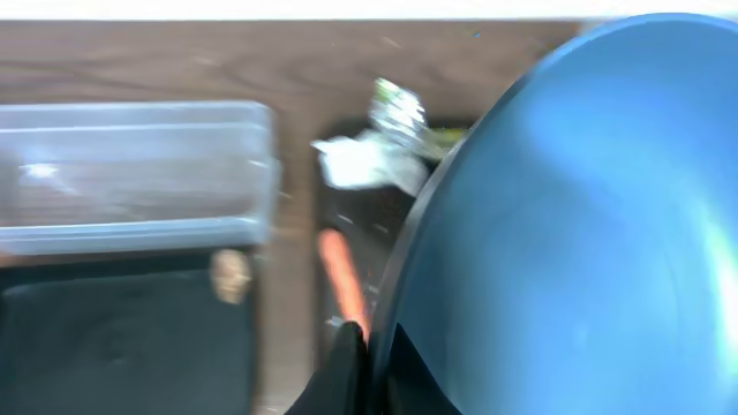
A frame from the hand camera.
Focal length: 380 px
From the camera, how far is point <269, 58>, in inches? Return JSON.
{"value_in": 20.7}

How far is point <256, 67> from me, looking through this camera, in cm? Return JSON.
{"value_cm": 51.9}

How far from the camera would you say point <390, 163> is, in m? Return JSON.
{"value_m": 0.461}

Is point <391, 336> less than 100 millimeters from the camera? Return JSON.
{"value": true}

